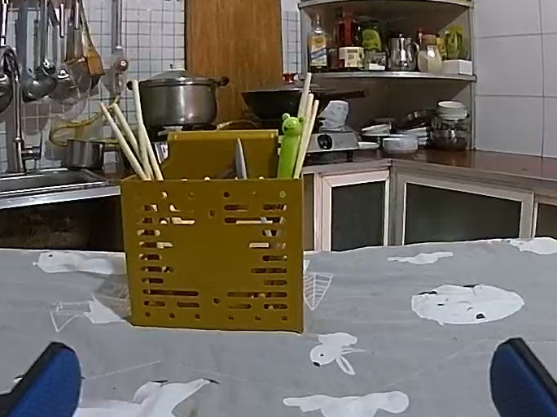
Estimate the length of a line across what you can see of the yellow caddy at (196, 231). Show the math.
Actual size ~ 15.0 cm
Opposite edges: (124, 231), (303, 231)
Apparent size = 303 - 124 = 179 px
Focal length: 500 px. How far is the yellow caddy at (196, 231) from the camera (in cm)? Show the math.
Depth = focal length * actual size / apparent size = 500 * 15.0 / 179 = 41.9 cm
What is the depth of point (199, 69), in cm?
185.4
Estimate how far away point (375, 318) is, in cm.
43.2
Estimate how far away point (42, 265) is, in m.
0.55
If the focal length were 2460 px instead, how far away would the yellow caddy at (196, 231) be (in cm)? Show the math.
Depth = focal length * actual size / apparent size = 2460 * 15.0 / 179 = 206.1 cm
